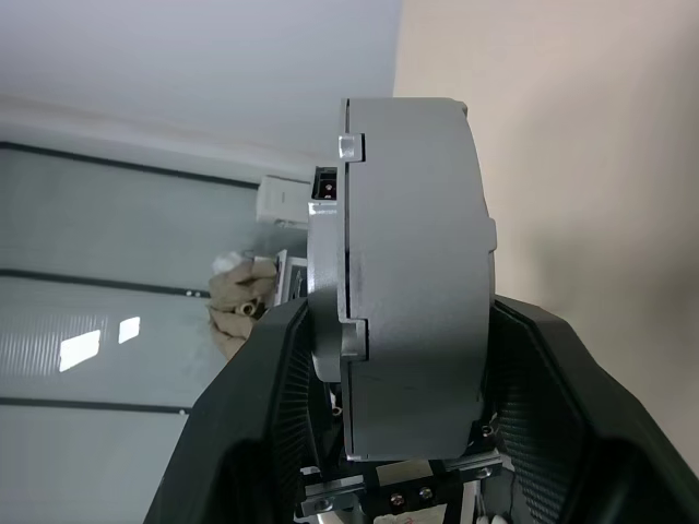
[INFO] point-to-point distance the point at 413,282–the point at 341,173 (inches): 1.1
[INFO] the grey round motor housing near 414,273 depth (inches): 3.1
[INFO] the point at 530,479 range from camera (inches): 2.8
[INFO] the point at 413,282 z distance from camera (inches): 3.1
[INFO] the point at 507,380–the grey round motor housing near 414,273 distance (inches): 1.0
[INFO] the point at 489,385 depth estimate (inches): 3.4
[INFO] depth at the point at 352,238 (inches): 3.2
